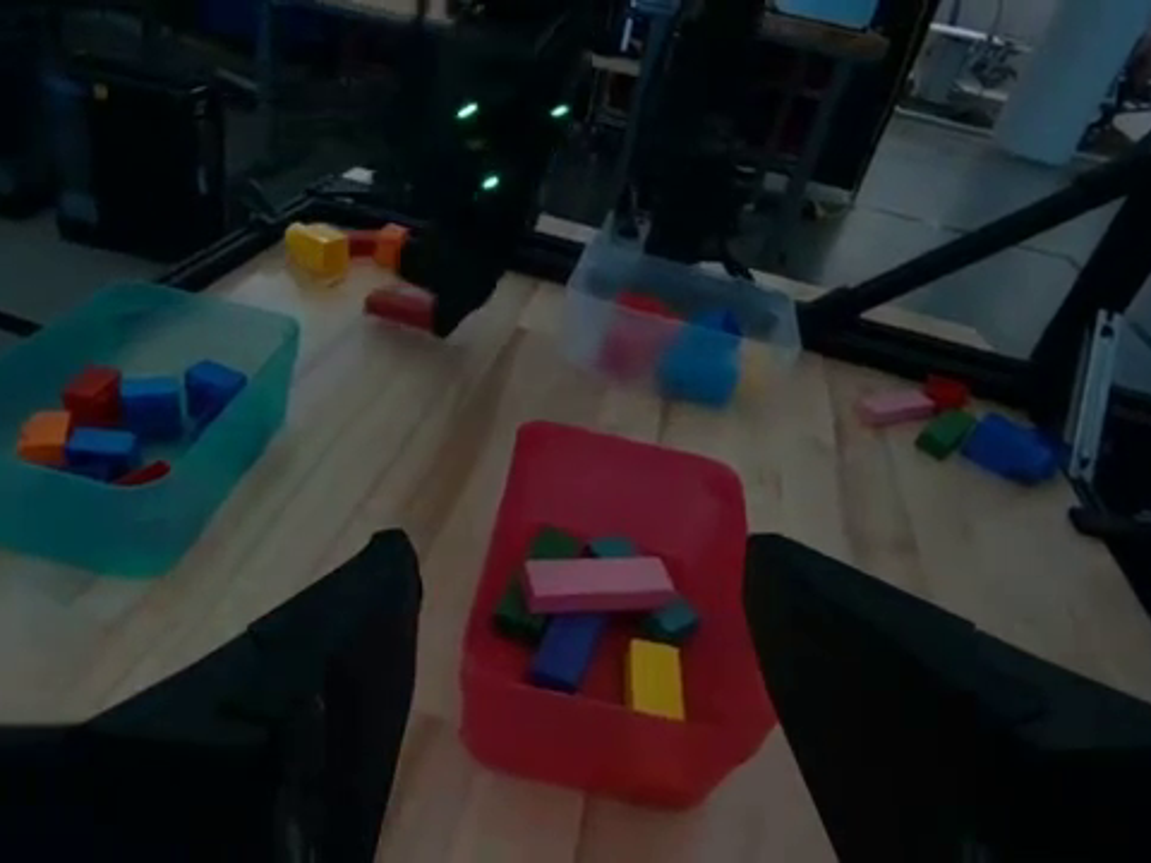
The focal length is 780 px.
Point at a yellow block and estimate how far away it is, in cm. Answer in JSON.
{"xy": [315, 243], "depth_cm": 68.6}
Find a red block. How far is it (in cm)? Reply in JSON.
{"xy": [92, 394], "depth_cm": 44.2}
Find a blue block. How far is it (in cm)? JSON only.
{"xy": [571, 636], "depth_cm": 38.0}
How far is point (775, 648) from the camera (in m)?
0.096
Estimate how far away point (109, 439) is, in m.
0.413
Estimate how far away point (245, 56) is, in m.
3.513
